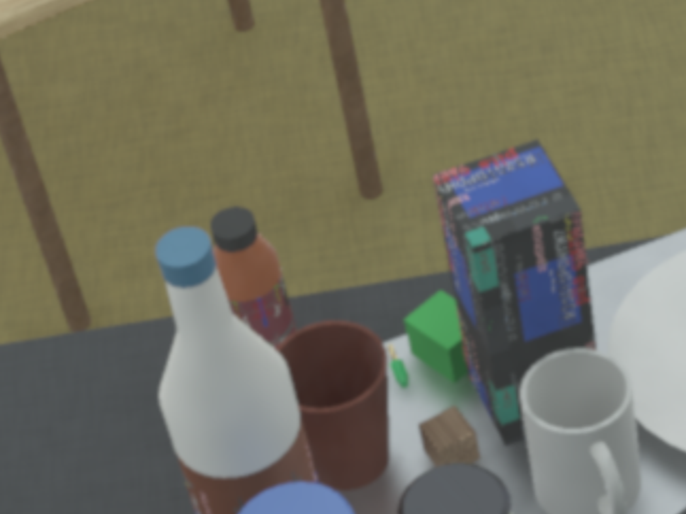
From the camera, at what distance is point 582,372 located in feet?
4.631

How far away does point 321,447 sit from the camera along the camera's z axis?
1.430 m

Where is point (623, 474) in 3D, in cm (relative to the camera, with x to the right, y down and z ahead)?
(17.4, 13.5, 139.5)

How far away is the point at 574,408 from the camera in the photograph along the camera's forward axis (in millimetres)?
1436

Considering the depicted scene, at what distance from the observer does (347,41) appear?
2507 mm

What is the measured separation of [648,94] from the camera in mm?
2728

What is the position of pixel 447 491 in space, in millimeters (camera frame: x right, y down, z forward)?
(60, 135, 1299)

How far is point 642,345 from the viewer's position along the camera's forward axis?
1.500 meters

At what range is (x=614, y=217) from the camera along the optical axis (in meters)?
2.590

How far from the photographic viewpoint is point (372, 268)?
2.594 meters

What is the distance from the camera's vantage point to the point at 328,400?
4.874ft
